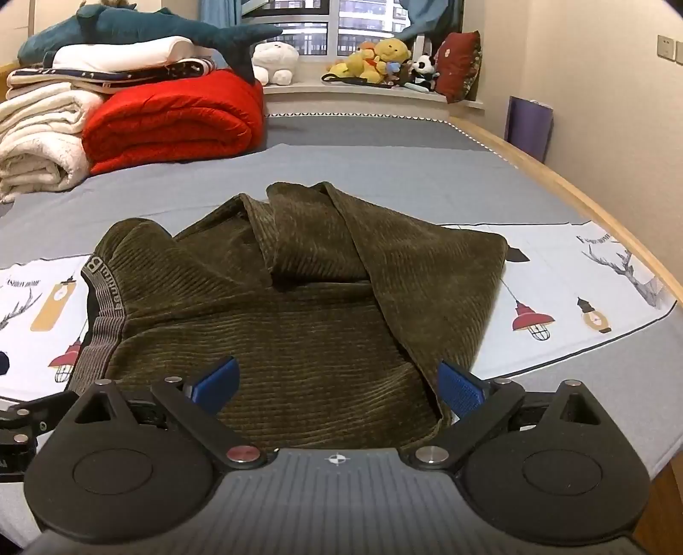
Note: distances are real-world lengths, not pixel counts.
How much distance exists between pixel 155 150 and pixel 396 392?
92.8 cm

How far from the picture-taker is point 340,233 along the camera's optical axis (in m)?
0.439

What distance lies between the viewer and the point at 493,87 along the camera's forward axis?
117.3 centimetres

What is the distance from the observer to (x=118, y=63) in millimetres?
641

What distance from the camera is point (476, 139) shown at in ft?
3.693

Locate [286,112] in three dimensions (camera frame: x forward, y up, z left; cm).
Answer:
(126.0, 78.0, 22.4)

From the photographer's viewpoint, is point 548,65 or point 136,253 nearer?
point 136,253

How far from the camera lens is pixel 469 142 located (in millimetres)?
1082

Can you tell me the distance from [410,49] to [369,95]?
561mm

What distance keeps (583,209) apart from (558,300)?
45.2cm

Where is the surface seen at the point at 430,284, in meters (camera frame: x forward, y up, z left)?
(0.389, 0.005, -0.116)

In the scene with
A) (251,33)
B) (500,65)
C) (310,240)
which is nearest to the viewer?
(310,240)

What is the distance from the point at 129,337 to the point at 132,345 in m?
0.022

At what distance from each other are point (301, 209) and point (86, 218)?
0.565m

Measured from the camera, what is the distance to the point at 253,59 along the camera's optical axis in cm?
112.2

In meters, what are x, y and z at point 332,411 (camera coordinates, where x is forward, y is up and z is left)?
(0.280, -0.113, 0.004)

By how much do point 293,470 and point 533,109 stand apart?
59.22 inches

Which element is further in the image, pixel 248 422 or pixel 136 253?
pixel 136 253

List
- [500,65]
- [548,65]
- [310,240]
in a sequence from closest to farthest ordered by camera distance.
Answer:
[310,240]
[548,65]
[500,65]

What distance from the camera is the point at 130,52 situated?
636 millimetres

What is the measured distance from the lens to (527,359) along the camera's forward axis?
331mm

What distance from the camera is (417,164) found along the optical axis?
2.696ft

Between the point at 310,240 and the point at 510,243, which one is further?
the point at 510,243
